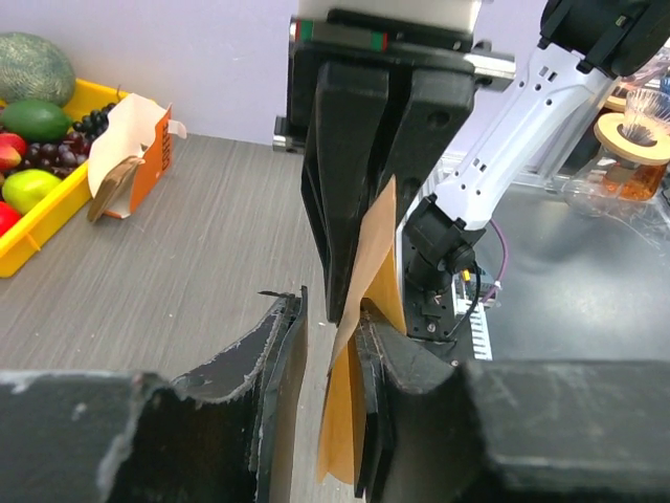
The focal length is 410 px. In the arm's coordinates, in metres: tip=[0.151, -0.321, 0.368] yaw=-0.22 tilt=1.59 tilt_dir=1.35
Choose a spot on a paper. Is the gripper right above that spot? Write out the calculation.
Paper: at (375, 290)
Going straight down, the gripper lands at: (301, 495)
Error right in the picture ~ 0.015 m
Error up in the picture ~ -0.005 m (measured in the arm's xy plane; from this camera angle, the point appears above the landing spot)
Picture right, in the arm's axes = (cos(yaw), sin(yaw)) = (cos(-0.22), sin(-0.22)) = (0.976, -0.218)
Picture up, in the arm's axes = (-sin(yaw), cos(yaw)) = (0.218, 0.976)
Move = error right * picture right + error up * picture up = 0.015 * (0.976, -0.218) + (-0.005) * (0.218, 0.976) = (0.014, -0.008) m
New position = tip + move = (0.151, -0.321) + (0.014, -0.008) = (0.165, -0.329) m
Distance to move = sqrt(0.014**2 + (-0.008)**2) = 0.016 m
Lined up (within 0.02 m)? 0.016 < 0.02, so yes
